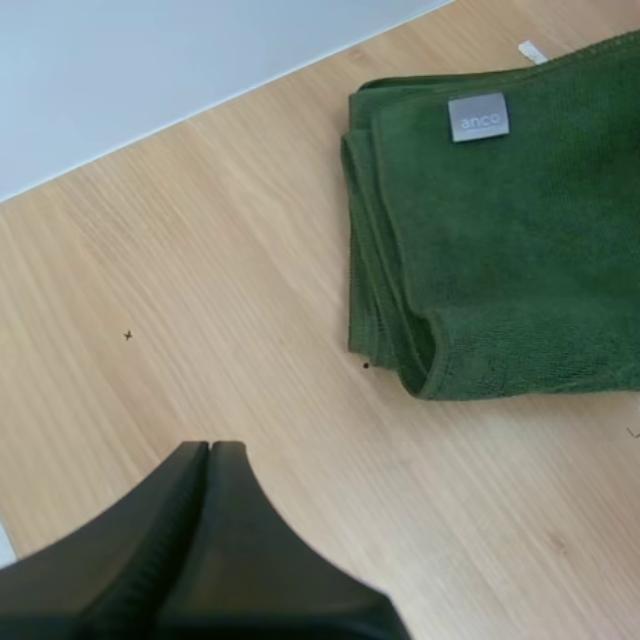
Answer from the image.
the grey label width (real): 32 millimetres
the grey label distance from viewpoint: 306 millimetres
